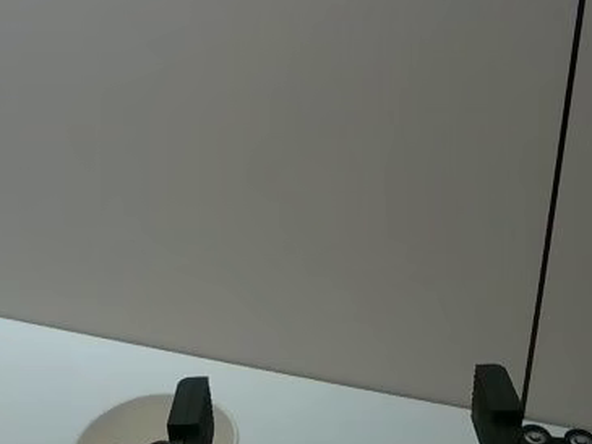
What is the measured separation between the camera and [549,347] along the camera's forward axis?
0.51 meters

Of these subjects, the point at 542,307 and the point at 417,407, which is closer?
the point at 542,307

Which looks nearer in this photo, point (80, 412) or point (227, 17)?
point (227, 17)

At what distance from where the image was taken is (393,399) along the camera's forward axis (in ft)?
1.85

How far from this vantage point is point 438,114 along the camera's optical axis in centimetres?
46.8

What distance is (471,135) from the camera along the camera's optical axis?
466mm

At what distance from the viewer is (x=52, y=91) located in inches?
22.50

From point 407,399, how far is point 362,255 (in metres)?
0.14

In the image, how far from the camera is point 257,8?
485 mm

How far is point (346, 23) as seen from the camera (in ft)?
1.53

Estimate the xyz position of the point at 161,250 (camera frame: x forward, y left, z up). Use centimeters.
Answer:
(59.9, 12.4, -2.6)

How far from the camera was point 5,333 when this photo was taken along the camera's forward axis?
2.154 ft

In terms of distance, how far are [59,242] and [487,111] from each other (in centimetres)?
42.1

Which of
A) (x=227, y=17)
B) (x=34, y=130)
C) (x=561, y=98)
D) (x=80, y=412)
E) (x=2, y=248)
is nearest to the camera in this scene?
(x=561, y=98)

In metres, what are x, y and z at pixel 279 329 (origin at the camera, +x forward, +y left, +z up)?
(0.588, 0.014, -0.098)

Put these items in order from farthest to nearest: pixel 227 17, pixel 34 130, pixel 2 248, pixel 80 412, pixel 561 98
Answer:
pixel 2 248
pixel 34 130
pixel 80 412
pixel 227 17
pixel 561 98

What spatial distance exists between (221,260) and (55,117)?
0.644ft

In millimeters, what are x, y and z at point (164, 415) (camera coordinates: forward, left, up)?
(396, 80, -118)

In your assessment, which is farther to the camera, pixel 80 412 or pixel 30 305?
pixel 30 305

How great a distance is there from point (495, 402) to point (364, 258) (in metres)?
0.39

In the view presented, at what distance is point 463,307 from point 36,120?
0.41m

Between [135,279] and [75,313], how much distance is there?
88mm

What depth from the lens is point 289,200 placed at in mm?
537
